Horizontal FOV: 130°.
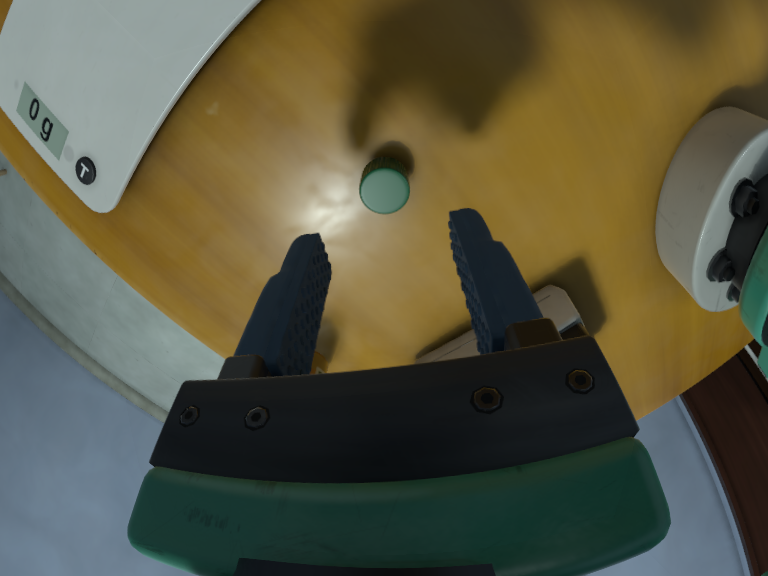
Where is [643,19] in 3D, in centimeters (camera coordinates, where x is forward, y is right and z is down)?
(10.2, 13.8, -14.3)

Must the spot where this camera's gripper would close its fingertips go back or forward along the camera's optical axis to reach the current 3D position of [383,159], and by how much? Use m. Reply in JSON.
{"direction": "forward", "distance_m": 0.037}

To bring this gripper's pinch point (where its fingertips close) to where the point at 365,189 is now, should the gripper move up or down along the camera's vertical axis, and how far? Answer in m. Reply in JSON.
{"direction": "up", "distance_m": 0.029}

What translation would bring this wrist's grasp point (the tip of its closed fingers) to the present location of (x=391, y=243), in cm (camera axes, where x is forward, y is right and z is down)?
(7.2, 0.3, -0.9)

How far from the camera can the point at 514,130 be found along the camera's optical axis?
0.151 m

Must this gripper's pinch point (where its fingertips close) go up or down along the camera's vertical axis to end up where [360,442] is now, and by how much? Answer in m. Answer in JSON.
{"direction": "down", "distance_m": 0.037}

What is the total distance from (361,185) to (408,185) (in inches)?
0.85

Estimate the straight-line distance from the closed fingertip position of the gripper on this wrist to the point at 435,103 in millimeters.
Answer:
79

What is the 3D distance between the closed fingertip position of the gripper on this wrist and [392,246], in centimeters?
7.4

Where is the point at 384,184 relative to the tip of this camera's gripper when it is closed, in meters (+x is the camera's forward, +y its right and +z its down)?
(0.031, -0.001, -0.031)

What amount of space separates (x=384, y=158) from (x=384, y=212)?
0.028 m

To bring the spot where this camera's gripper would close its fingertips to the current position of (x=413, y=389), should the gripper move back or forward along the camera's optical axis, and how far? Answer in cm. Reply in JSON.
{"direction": "back", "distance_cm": 7.2}

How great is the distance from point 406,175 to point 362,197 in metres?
0.024

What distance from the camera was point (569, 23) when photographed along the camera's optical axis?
113 mm

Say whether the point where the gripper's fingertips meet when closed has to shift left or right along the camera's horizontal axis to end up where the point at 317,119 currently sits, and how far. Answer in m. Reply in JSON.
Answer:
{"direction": "left", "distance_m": 0.034}

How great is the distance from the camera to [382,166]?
147 mm

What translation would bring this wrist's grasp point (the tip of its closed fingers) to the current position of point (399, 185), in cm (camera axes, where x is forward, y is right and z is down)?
(3.1, 0.6, -3.1)

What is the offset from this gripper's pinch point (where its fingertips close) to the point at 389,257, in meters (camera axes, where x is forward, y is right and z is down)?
(0.078, 0.002, -0.002)

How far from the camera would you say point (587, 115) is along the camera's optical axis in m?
0.141

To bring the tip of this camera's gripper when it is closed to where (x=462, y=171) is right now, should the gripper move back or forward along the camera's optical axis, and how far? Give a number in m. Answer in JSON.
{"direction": "forward", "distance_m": 0.046}
